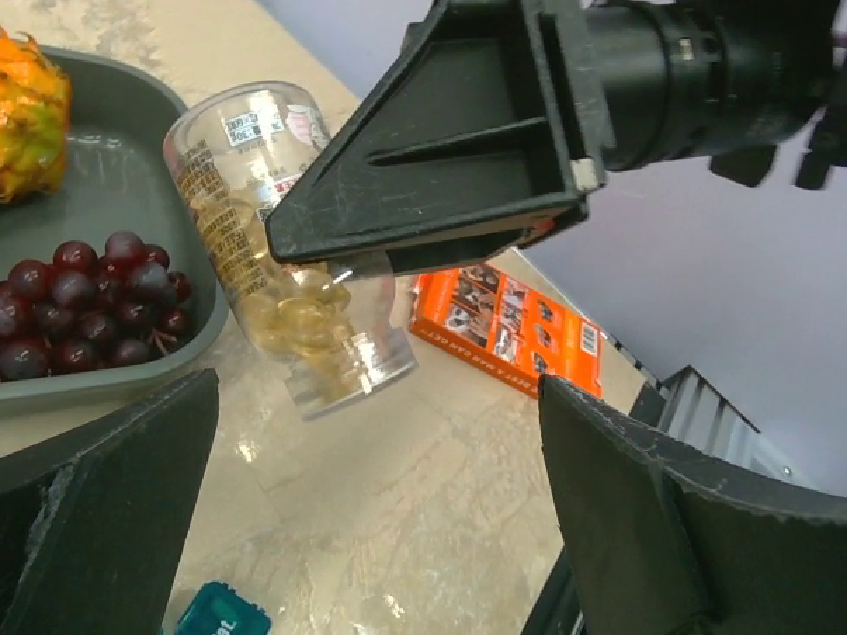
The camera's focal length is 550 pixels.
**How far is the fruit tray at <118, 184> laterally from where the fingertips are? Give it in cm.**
My estimate is 20.1 centimeters left.

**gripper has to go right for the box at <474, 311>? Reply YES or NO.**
YES.

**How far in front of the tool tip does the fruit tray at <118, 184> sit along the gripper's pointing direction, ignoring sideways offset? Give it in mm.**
Around 250 millimeters to go.

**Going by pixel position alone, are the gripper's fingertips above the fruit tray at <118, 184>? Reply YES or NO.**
NO.

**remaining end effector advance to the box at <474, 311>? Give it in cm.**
It's 22.1 centimeters.

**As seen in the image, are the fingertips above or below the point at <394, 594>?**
In the image, the fingertips are above the point at <394, 594>.

